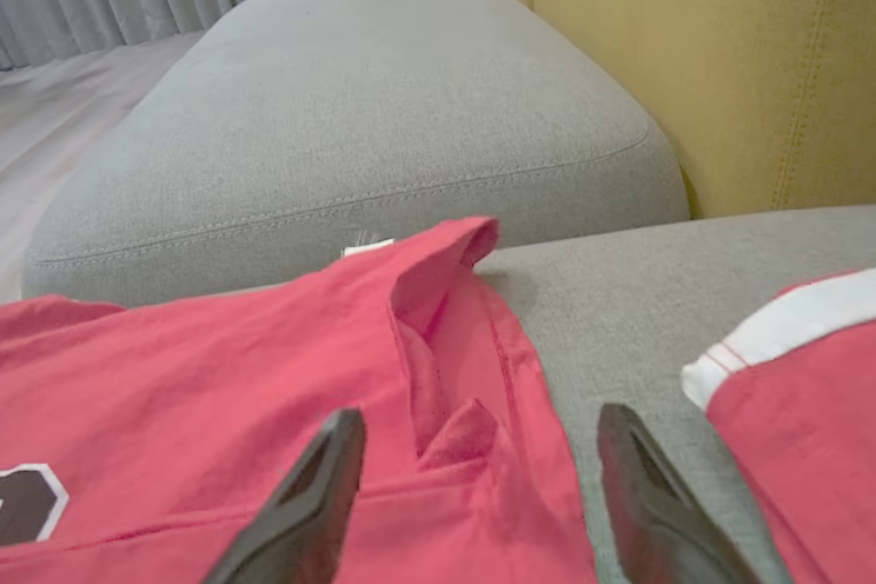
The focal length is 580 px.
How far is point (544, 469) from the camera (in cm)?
16.0
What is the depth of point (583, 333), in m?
0.212
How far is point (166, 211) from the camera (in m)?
0.430
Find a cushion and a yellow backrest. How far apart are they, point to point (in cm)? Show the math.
Cushion: at (380, 106), depth ≈ 48.7 cm
Yellow backrest: at (873, 53), depth ≈ 33.2 cm
Difference in the image plane ≈ 31.6 cm
Depth difference = 48.7 − 33.2 = 15.5 cm
Total distance = √(difference in the image plane² + depth difference²) = √(31.6² + 15.5²) = 35.2 cm
